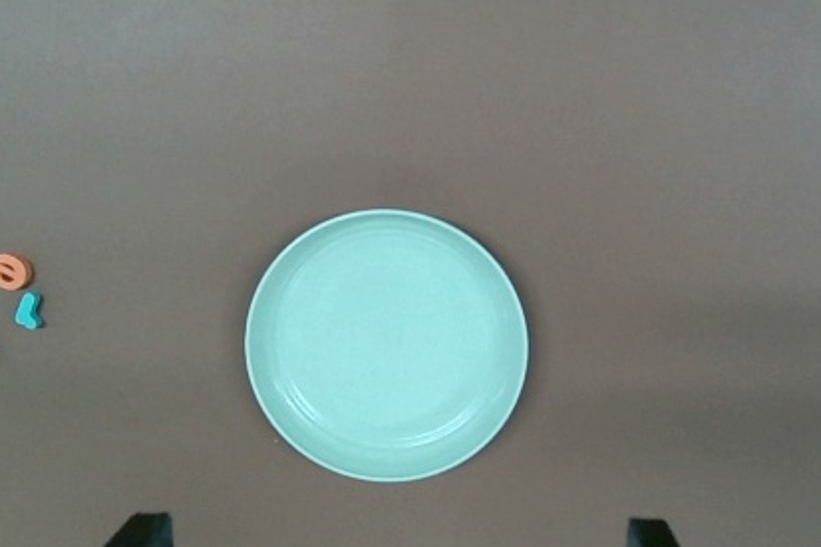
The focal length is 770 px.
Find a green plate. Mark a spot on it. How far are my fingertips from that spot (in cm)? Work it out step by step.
Where the fingertips would meet: at (407, 536), depth ≈ 16.4 cm
Green plate: at (384, 327), depth ≈ 55.6 cm
Forward = object depth - fingertip depth = 55.6 - 16.4 = 39.2 cm
Right of the fingertips ≈ -4.2 cm
Down from the fingertips ≈ -0.8 cm
Total distance = √(forward² + right² + down²) = √(39.2² + (-4.2)² + (-0.8)²) = 39.4 cm
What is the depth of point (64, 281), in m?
0.562
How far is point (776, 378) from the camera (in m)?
0.563
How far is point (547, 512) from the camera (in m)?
0.585
